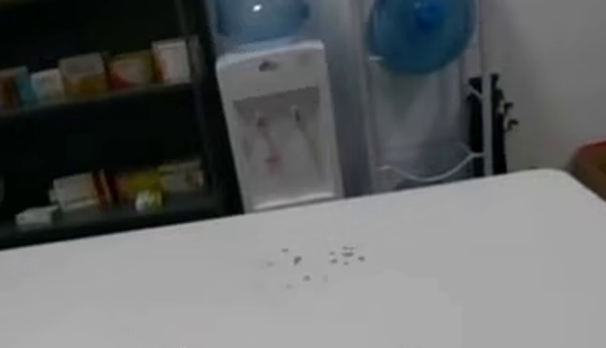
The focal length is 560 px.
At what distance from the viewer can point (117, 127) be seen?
77.14 inches

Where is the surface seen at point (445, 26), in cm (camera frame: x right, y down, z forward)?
(34.7, -35.9, 144.9)

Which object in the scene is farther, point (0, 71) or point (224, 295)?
point (0, 71)

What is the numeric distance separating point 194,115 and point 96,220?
48.6 cm

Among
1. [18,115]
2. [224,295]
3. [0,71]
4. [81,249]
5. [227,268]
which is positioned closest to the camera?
[224,295]

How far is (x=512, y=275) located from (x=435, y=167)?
1.55 m

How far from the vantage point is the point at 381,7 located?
1579 mm

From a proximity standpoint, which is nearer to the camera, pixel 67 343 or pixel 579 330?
pixel 579 330

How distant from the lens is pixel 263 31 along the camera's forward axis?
5.336ft

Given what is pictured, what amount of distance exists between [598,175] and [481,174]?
1.391 ft

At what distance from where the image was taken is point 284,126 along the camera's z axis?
5.331 feet

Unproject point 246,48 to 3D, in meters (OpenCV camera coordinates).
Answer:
(-0.165, -0.355, 1.643)

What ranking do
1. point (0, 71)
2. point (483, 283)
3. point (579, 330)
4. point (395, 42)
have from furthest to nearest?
point (0, 71) → point (395, 42) → point (483, 283) → point (579, 330)

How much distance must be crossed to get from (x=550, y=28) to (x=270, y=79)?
98.1 cm

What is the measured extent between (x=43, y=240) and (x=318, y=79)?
3.455 ft

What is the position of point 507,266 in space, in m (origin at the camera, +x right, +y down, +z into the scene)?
(0.191, 0.088, 0.533)

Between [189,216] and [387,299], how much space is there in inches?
54.12

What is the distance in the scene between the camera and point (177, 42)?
5.453ft

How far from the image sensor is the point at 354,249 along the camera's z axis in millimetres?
615

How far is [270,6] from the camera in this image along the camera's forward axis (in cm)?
160.1

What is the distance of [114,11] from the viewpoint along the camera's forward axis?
1866 mm

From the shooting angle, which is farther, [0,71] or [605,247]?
[0,71]

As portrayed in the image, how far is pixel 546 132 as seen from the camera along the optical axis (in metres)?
2.04
